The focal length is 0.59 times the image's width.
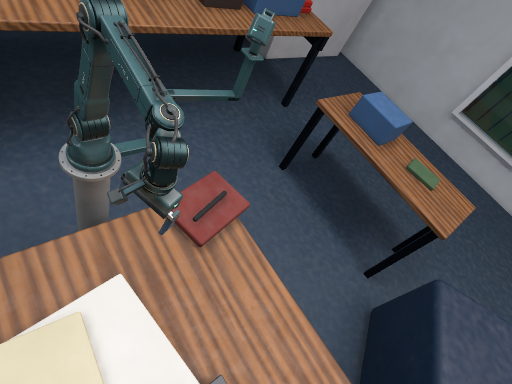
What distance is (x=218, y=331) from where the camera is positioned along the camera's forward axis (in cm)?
98.6

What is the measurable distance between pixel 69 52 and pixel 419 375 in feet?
10.666

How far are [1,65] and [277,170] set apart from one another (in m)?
2.180

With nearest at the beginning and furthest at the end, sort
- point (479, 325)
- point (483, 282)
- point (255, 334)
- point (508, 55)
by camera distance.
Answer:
point (255, 334)
point (479, 325)
point (483, 282)
point (508, 55)

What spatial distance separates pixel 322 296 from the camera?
209.3 centimetres

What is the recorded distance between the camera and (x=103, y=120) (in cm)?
86.9

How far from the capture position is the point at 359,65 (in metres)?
4.626

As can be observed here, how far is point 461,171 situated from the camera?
394.9cm

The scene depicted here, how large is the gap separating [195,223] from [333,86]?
11.290 feet

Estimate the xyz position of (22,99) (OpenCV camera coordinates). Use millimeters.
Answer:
(-1597, -633, 2115)

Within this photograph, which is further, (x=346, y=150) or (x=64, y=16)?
(x=346, y=150)

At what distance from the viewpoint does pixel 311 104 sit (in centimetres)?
352.4

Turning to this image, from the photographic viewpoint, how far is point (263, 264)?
1.191 meters

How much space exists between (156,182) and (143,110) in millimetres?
130

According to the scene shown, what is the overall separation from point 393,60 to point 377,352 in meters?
3.853

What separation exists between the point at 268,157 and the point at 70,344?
212.5 centimetres

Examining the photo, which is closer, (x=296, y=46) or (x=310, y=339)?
(x=310, y=339)

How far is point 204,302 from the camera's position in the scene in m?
1.023

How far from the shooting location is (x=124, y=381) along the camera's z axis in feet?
2.643

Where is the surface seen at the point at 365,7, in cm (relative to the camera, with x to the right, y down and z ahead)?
(143.8, -242.4, 406.3)

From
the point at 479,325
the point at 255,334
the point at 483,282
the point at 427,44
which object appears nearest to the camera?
the point at 255,334

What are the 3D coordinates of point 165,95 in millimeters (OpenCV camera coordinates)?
(-159, -169, 542)

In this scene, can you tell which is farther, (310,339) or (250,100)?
(250,100)
